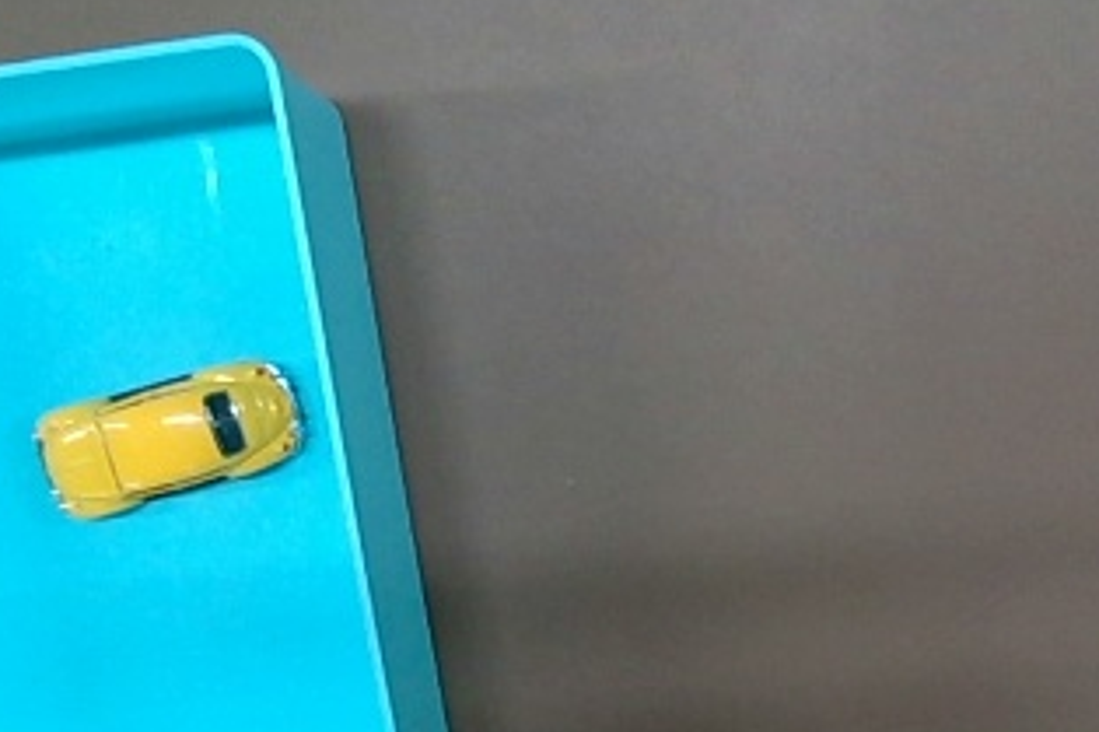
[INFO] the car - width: 1.6 in
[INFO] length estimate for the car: 4.0 in
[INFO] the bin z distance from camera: 20.9 in
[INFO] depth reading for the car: 21.1 in
